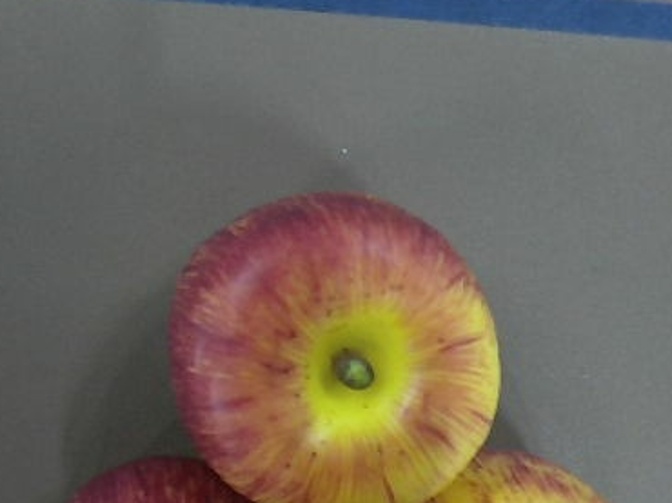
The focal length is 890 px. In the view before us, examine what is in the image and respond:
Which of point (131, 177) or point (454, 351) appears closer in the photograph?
point (454, 351)

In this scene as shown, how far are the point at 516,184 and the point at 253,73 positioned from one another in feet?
0.222

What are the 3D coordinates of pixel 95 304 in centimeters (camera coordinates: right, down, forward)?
(-5.5, 1.2, 20.6)

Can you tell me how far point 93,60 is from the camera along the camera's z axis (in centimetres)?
20.3

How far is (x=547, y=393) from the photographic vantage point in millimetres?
217

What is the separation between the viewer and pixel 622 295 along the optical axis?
0.218m

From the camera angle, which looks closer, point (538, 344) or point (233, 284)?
point (233, 284)

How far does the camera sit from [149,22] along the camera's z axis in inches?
8.01

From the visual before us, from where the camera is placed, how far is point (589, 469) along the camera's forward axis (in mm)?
220

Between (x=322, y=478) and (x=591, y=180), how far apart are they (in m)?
0.106

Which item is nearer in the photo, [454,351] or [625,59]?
[454,351]

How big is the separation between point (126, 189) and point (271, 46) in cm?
4.7

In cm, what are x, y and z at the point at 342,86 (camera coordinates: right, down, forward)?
(0.2, -3.8, 20.8)

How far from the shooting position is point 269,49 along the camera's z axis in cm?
20.6

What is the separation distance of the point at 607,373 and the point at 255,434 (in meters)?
0.106

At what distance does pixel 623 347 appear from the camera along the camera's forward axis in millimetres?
219

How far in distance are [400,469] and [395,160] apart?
3.23 inches

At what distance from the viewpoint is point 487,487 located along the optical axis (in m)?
0.170

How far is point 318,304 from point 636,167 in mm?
105

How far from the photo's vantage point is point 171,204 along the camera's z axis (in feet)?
0.676

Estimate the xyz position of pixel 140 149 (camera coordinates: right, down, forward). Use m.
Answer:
(-0.044, -0.023, 0.205)
